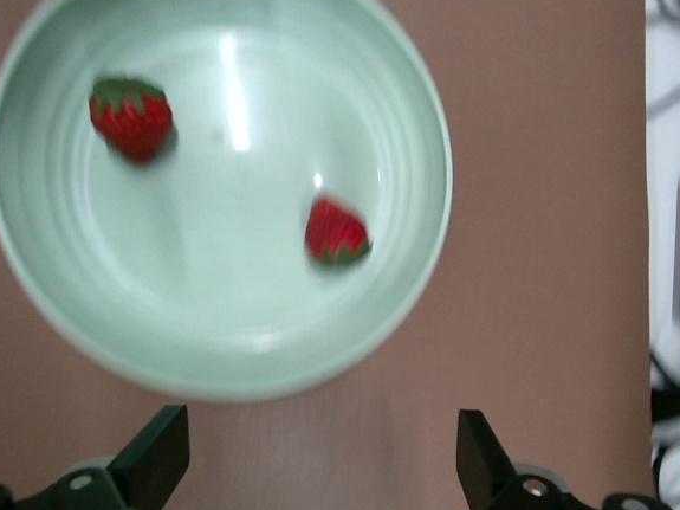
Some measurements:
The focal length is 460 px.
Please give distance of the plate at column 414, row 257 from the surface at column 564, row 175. 11.2 cm.
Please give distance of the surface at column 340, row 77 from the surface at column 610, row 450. 28.6 cm.
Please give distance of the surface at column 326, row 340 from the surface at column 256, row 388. 4.1 cm.
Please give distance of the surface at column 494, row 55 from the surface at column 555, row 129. 5.6 cm.
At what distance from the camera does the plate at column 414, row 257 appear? 23.2 cm.
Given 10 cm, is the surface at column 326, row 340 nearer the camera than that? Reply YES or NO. NO.
